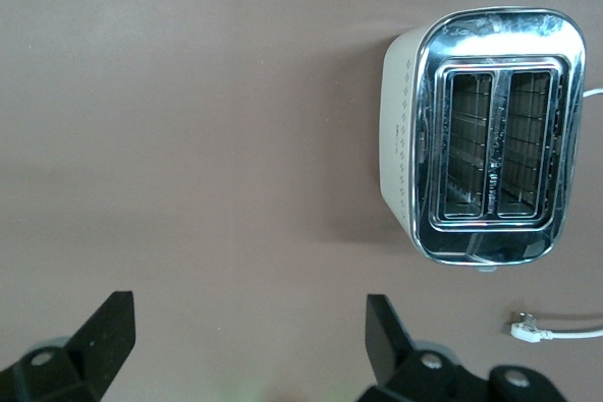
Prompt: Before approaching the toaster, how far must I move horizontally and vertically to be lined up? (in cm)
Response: right by 21.3 cm; up by 7.8 cm

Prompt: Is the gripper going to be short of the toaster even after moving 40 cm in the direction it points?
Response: no

